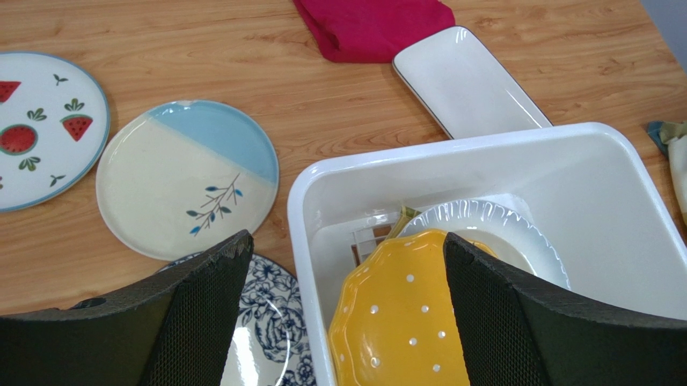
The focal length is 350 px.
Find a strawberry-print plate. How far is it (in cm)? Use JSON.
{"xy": [39, 129], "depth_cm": 41.3}
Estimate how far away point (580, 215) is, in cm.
39.7
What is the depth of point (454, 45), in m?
0.539
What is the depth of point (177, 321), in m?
0.086
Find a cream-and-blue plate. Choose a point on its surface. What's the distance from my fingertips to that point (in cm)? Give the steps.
Where the fingertips would meet: pixel (346, 240), depth ≈ 14.9 cm
Cream-and-blue plate: pixel (185, 177), depth ≈ 42.4 cm
Ahead = object depth - fingertip depth = 42.4 - 14.9 = 27.5 cm
Right of the fingertips ≈ -19.7 cm
Down from the fingertips ≈ -4.2 cm
Straight-line distance = √(ahead² + right² + down²) = √(27.5² + (-19.7)² + (-4.2)²) = 34.1 cm
